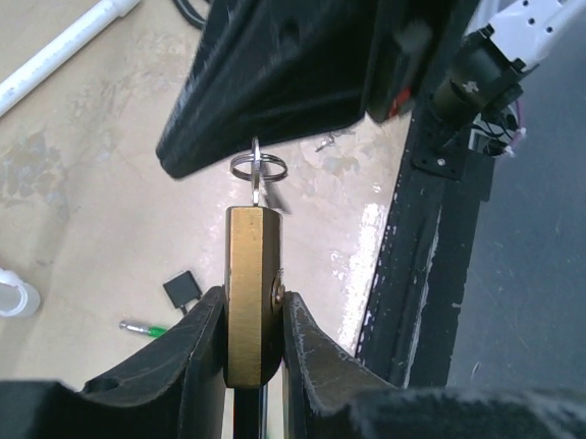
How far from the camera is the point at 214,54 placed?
0.453 ft

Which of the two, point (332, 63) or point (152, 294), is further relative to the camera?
point (152, 294)

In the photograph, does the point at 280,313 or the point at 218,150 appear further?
the point at 218,150

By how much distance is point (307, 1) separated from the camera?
10.8 centimetres

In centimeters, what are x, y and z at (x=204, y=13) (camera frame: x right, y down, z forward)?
(-12.0, -27.8, 59.0)

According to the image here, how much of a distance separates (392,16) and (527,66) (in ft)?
1.344

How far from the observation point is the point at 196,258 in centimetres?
50.6

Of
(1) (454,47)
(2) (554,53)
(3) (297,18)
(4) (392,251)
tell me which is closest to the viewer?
(3) (297,18)

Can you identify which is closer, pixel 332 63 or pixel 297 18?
pixel 297 18

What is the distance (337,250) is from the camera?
0.538 m

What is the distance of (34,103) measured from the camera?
1.707 ft

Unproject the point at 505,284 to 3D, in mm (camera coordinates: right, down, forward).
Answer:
(267, 82, 555)

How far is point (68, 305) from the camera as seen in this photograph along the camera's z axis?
1.537ft

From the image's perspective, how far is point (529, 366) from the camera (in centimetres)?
53.2

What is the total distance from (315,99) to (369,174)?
42.6 centimetres

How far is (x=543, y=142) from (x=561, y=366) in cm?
29.9

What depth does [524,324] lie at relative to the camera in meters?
0.545

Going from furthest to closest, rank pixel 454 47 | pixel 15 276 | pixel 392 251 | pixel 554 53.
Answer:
1. pixel 554 53
2. pixel 392 251
3. pixel 15 276
4. pixel 454 47

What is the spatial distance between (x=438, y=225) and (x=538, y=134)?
0.211m

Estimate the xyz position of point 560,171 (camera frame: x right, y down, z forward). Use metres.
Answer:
(0.367, -0.066, 0.612)

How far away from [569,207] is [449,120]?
205 mm

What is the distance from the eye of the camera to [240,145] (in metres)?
0.165

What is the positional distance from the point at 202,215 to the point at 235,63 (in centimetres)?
39.8
